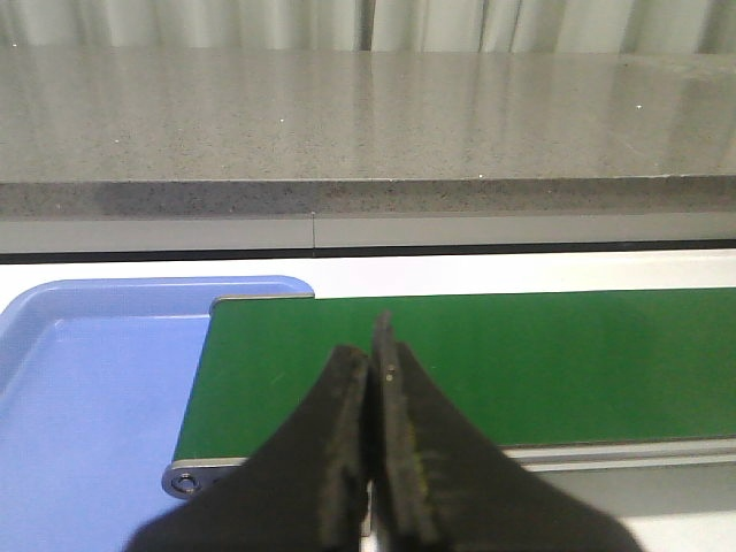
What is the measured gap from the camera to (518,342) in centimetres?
40.3

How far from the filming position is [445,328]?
1.364 ft

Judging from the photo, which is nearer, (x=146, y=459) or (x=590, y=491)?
(x=590, y=491)

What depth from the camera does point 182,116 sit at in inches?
29.11

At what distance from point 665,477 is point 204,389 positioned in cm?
30.0

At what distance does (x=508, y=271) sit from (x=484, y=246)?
4.8 cm

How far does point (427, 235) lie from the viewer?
62.5cm

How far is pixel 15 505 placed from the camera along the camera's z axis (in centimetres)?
35.3

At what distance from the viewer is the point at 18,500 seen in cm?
35.6

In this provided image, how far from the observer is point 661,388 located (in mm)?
365

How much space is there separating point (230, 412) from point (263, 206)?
28.5cm

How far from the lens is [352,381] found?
0.098 meters

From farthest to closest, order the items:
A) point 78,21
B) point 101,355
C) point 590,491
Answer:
point 78,21
point 101,355
point 590,491

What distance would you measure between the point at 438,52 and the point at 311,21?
26.2 centimetres

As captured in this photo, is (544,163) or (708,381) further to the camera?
(544,163)

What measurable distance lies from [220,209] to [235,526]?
0.546 m

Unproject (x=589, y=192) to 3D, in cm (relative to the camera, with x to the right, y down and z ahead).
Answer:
(23.3, -6.1, 59.9)

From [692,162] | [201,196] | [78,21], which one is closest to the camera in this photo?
[201,196]

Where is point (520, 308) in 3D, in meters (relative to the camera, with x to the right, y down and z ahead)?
(0.117, 0.045, 0.438)

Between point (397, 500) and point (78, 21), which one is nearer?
point (397, 500)

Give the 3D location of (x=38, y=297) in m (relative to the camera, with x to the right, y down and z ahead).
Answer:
(-0.290, 0.041, 0.500)

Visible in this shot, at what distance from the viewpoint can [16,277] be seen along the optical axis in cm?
57.5

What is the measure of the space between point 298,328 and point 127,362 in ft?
0.530
